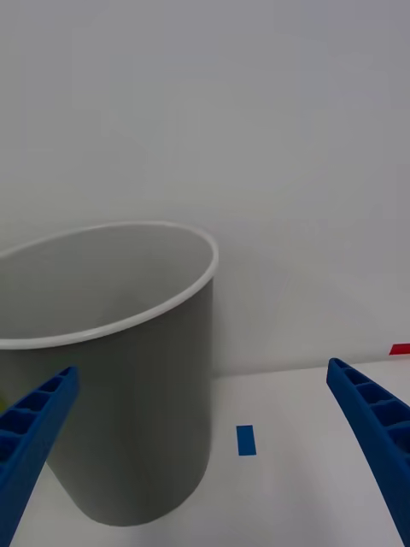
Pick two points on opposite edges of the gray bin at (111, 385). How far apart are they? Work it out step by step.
True size ~ 28.4 cm
Edge pixels: (109, 225), (109, 524)
Apparent size = 524 - 225 = 299 px
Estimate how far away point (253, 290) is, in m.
0.412
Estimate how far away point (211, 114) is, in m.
0.319
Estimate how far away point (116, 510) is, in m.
0.286
